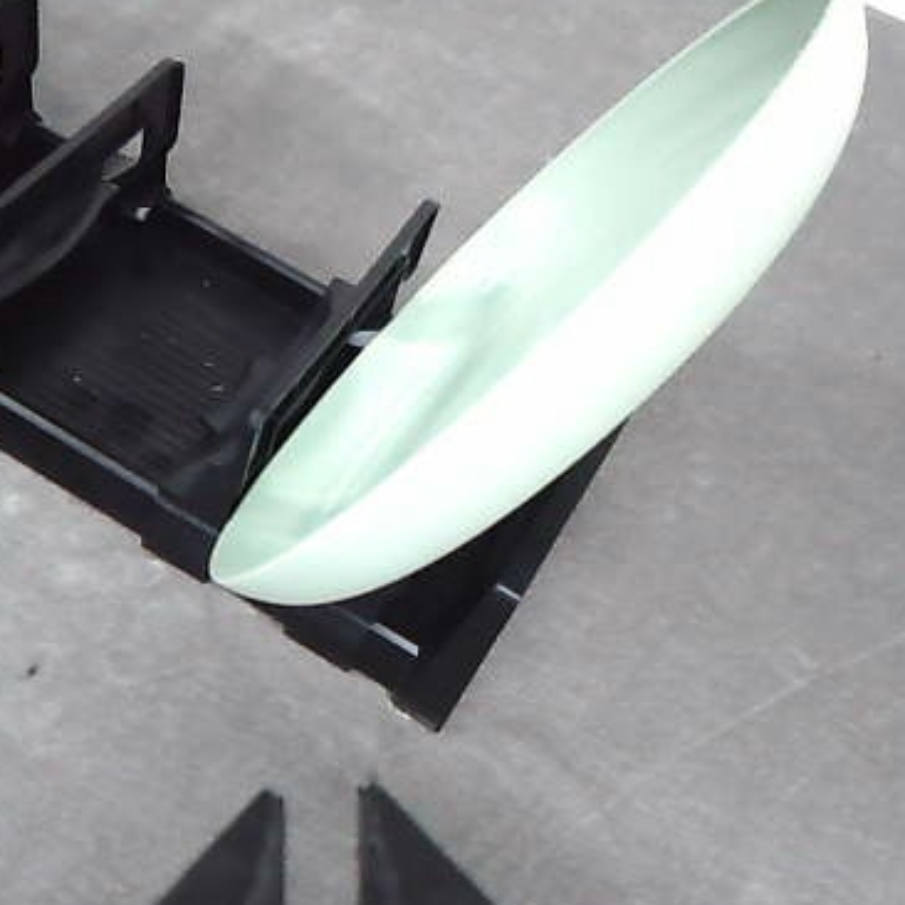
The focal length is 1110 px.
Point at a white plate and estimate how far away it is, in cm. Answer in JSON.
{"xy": [478, 433], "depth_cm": 19.5}
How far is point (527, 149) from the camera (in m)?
0.469
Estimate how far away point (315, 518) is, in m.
0.310
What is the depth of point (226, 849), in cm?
10.9
